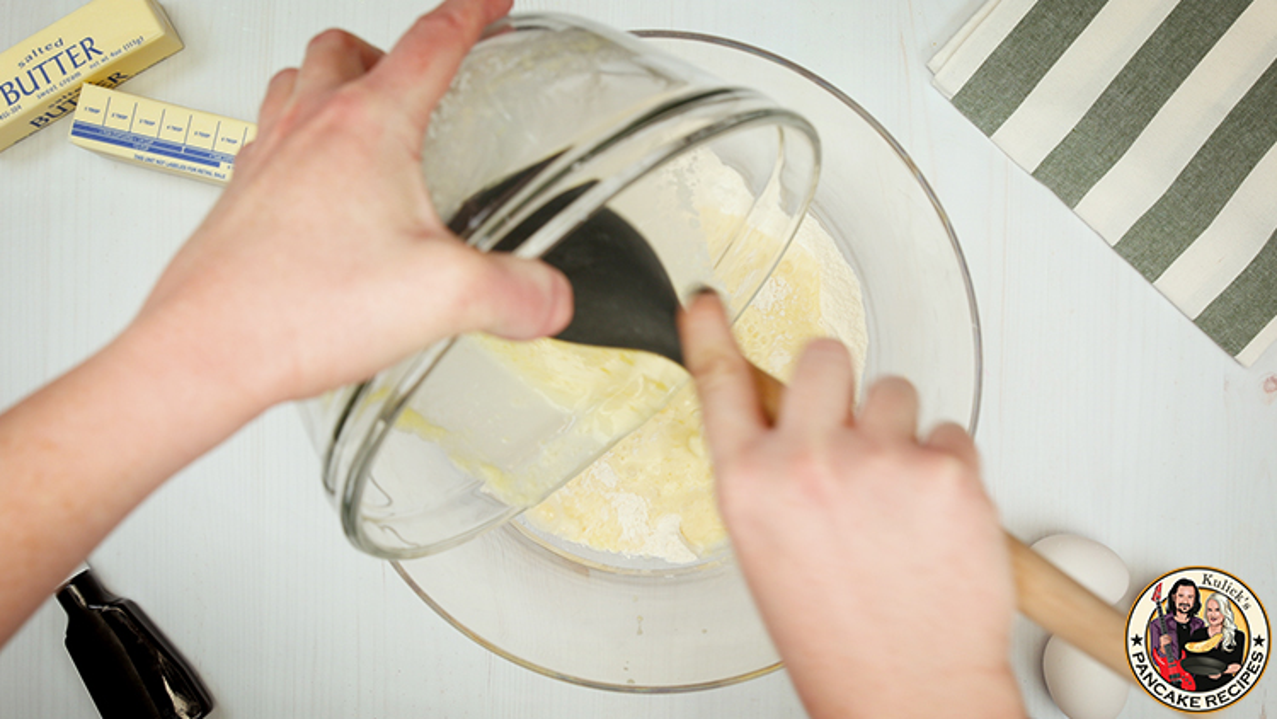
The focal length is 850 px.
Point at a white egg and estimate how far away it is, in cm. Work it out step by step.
Pixel: (1087, 564)
Endpoints: (1042, 539), (1128, 586)
Size in the image = sqrt((1128 - 1042)^2 + (586 - 539)^2) = 98 px
True size: about 4.8 cm
Distance = focal length * true size / size in the image = 850 * 4.8 / 98 = 41.6 cm
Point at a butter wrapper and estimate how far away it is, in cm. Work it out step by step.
Pixel: (159, 135)
Endpoints: (75, 116), (237, 152)
Size in the image = sqrt((237 - 75)^2 + (152 - 116)^2) = 166 px
True size: about 8.8 cm
Distance = focal length * true size / size in the image = 850 * 8.8 / 166 = 45.1 cm
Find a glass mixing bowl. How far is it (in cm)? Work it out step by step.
Pixel: (712, 593)
Endpoints: (554, 675), (911, 164)
Size in the image = sqrt((911 - 554)^2 + (675 - 164)^2) = 623 px
True size: about 30.6 cm
Distance = focal length * true size / size in the image = 850 * 30.6 / 623 = 41.7 cm
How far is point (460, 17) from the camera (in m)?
0.281
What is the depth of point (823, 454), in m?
0.271
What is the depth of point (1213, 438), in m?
0.457
